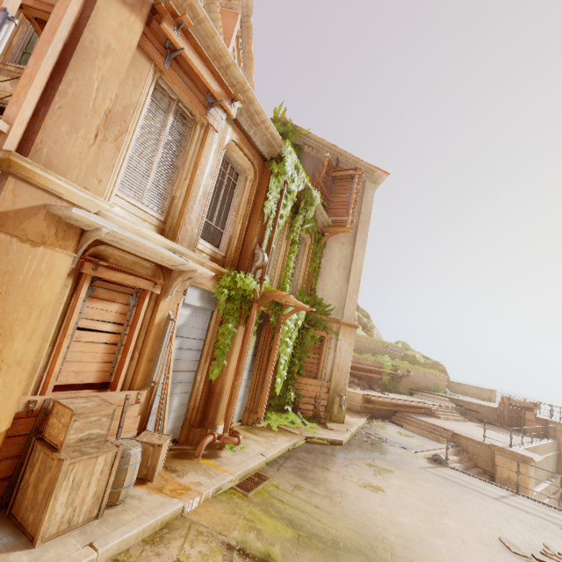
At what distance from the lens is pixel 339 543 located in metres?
4.96

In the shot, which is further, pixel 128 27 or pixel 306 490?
pixel 306 490

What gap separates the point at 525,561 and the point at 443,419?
1325 centimetres

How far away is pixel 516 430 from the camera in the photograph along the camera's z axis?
19.8 metres

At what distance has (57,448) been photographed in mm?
3865

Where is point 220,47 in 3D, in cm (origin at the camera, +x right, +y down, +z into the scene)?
(-132, -510, 614)

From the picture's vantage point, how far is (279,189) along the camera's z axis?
29.6 feet

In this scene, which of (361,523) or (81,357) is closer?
(81,357)

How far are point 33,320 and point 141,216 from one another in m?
2.72

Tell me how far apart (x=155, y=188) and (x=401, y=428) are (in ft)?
54.1

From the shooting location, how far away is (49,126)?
3.88 meters

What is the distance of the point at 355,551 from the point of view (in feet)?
15.8

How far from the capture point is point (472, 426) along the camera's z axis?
17.6m

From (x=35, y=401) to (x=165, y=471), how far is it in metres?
2.93

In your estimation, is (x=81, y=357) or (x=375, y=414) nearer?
(x=81, y=357)

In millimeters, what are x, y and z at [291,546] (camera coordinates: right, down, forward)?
(181, 4376, 4629)

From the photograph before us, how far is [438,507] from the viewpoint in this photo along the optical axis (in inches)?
278

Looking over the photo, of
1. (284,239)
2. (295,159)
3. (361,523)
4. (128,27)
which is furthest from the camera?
(284,239)

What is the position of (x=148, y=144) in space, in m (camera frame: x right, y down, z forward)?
(-2.71, -2.80, 5.77)

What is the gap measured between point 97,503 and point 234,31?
16.1 metres

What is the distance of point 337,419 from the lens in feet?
41.1

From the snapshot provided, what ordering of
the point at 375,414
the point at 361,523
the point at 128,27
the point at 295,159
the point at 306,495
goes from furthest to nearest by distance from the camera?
the point at 375,414 > the point at 295,159 > the point at 306,495 > the point at 361,523 > the point at 128,27

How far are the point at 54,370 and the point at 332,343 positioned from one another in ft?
35.6
